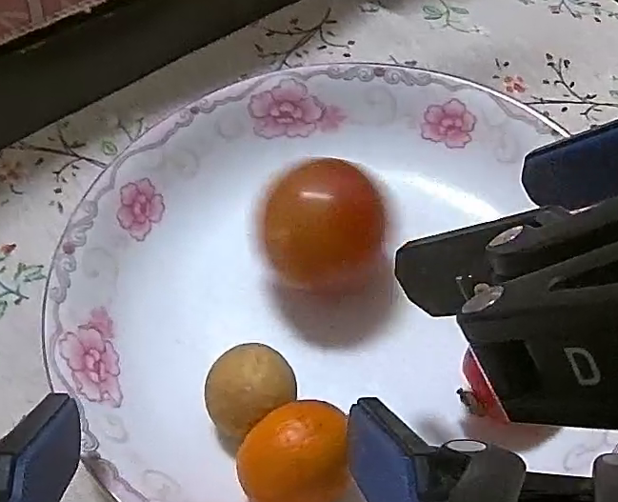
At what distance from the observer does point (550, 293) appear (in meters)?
0.089

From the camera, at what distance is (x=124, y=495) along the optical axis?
159 millimetres

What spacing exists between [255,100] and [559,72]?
14.0 cm

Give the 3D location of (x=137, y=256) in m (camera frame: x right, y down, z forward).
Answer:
(-0.055, 0.002, 0.223)

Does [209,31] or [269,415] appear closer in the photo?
[269,415]

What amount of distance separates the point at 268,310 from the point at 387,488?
4.32 inches

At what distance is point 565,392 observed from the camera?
91 mm

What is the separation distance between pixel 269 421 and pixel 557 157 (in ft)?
0.324

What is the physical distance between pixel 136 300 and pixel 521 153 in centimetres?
13.7

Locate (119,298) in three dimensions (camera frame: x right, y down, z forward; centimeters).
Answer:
(-5.8, 1.5, 21.3)

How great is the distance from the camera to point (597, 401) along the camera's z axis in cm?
8.6

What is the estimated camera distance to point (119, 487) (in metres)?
0.161

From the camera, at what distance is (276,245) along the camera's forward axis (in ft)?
0.674

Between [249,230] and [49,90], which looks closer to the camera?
[249,230]

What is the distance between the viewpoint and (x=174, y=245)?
0.759ft

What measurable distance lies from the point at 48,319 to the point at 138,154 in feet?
0.222

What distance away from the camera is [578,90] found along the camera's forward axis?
0.289 m

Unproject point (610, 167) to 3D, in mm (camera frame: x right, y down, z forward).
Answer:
(74, -20, 162)

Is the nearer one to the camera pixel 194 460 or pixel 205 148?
pixel 194 460

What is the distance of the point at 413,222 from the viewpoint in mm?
239

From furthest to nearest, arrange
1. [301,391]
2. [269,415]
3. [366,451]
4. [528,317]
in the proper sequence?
1. [301,391]
2. [269,415]
3. [366,451]
4. [528,317]

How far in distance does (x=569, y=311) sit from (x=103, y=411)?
0.135m

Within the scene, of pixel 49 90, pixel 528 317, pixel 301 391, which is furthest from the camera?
pixel 49 90
